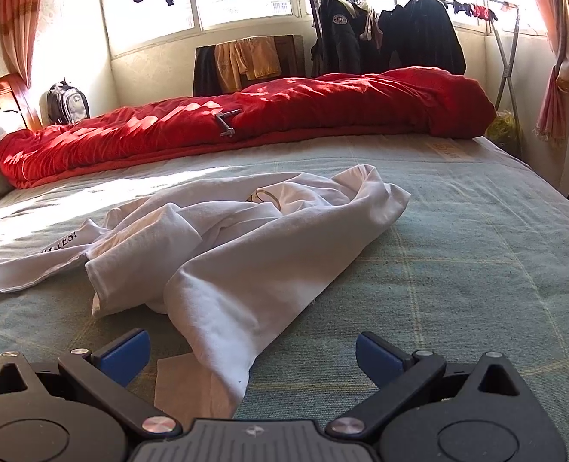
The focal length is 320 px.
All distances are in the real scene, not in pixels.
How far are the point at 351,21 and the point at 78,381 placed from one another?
1.760m

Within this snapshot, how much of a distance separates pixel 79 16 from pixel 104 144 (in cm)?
191.8

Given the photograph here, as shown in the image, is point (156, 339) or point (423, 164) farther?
point (423, 164)

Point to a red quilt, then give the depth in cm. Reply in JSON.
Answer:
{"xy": [266, 114], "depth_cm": 79.5}

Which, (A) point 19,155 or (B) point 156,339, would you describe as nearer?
(B) point 156,339

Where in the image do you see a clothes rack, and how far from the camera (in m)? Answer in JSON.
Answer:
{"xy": [316, 17], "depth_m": 1.485}

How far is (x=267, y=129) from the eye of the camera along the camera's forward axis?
0.811m

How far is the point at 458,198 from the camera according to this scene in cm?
46.0

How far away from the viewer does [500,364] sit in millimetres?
71

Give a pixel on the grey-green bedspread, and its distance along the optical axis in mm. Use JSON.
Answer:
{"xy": [459, 264], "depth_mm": 313}

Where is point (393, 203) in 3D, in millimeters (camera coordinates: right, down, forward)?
(130, -34, 368)

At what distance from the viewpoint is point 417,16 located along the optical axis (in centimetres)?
148.1

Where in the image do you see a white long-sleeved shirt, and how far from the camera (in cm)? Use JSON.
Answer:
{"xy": [231, 260], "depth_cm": 24.1}

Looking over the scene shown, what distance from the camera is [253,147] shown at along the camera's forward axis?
0.790 meters

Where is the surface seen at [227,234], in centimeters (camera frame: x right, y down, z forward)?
(-5.1, 0.3, 28.5)

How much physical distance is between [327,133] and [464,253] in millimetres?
553

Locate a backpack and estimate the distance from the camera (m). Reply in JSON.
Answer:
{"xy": [66, 101], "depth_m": 1.500}

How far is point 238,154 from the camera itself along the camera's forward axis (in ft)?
2.453

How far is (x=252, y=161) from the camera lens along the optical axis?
0.689 meters

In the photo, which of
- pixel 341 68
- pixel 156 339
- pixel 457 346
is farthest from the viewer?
pixel 341 68

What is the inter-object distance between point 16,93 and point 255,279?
180.1 cm

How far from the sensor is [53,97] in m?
1.450
